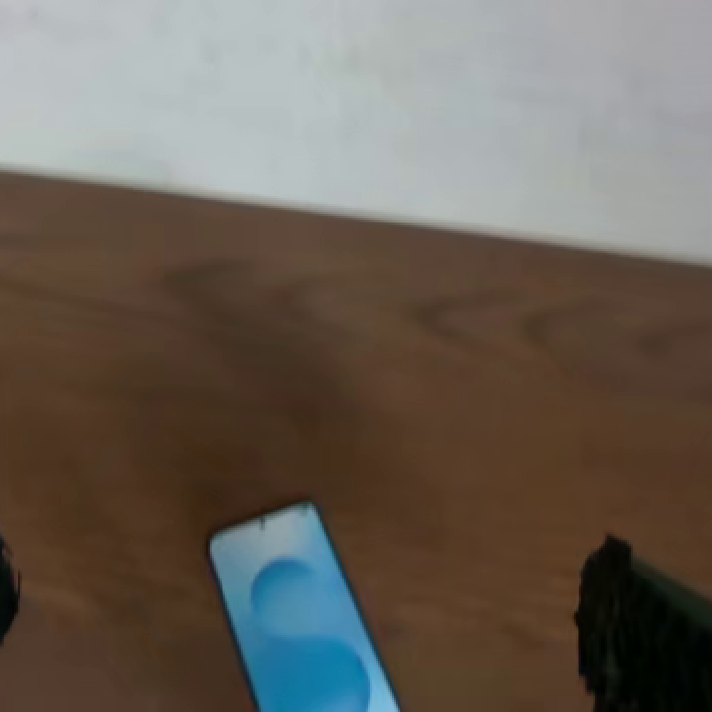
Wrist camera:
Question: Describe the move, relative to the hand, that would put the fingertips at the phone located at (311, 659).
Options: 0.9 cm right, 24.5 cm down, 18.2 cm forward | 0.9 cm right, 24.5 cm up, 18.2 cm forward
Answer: 0.9 cm right, 24.5 cm down, 18.2 cm forward

